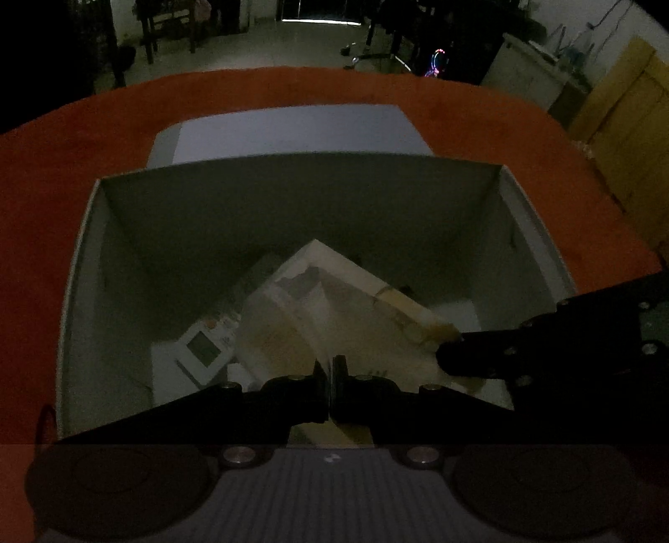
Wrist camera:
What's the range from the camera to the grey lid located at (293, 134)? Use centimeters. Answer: The grey lid located at (293, 134) sits 38.6 centimeters from the camera.
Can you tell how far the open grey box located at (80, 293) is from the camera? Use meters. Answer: The open grey box located at (80, 293) appears at a camera distance of 0.136 meters.
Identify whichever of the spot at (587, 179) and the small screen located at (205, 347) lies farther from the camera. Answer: Looking at the spot at (587, 179) and the small screen located at (205, 347), the one further back is the spot at (587, 179).
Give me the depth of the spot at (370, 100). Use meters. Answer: The distance from the camera to the spot at (370, 100) is 0.478 meters.
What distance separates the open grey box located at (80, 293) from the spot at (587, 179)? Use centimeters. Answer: The straight-line distance between the open grey box located at (80, 293) and the spot at (587, 179) is 90.5 centimeters.
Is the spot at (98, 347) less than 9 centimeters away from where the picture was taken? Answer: No.
